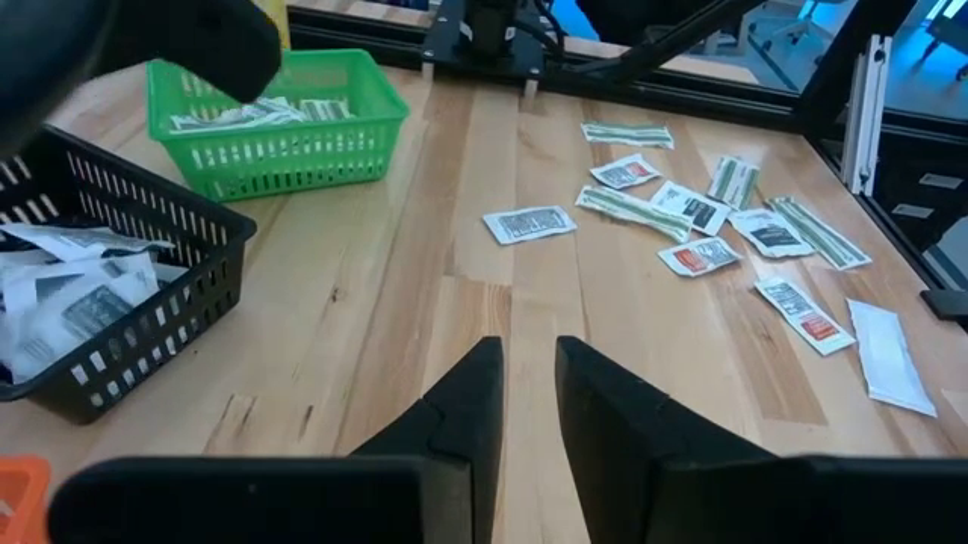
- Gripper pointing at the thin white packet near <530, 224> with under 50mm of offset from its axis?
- yep
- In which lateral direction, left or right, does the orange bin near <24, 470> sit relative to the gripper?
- From what I can see, left.
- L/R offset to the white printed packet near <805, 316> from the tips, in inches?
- Should be 8.0in right.
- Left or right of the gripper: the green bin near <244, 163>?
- Left!
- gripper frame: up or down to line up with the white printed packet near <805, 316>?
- You'd move down.
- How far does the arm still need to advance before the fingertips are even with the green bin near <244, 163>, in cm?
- Around 21.7cm forward.
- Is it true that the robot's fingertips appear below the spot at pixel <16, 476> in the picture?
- Nope.
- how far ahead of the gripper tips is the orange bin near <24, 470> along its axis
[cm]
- It's 1.7cm.
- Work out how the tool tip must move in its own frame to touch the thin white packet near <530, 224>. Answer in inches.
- It's 0.8in right, 1.2in down and 9.9in forward in the gripper's frame.
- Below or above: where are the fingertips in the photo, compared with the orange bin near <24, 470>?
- In the photo, the fingertips are above the orange bin near <24, 470>.
